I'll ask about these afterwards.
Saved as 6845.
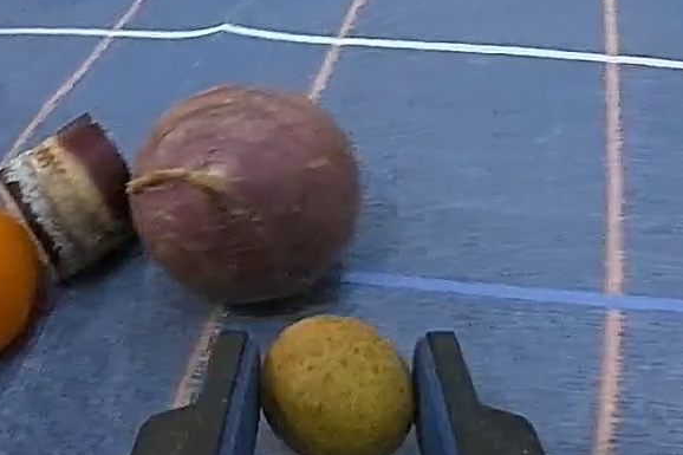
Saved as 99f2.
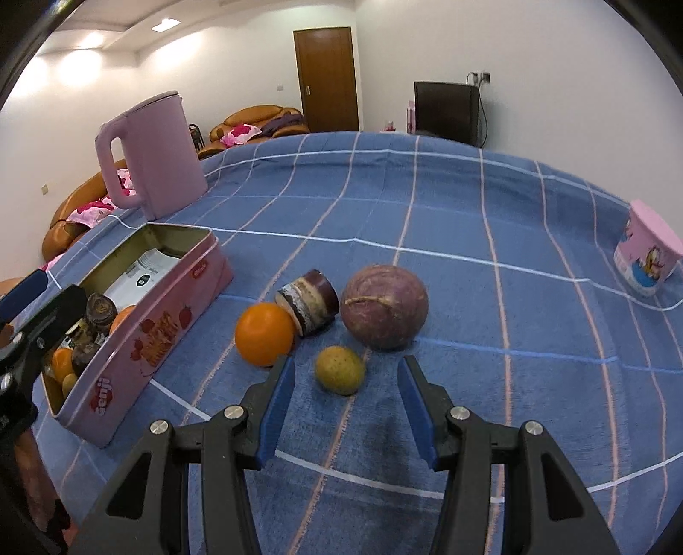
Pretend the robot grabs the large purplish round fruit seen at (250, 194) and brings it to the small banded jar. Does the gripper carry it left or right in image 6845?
left
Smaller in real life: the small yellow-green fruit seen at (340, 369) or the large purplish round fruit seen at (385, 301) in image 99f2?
small yellow-green fruit
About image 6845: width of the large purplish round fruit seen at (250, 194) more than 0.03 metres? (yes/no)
yes
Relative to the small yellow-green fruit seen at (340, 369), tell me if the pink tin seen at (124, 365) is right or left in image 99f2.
left
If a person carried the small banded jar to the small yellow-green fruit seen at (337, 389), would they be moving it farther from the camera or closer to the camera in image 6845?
closer
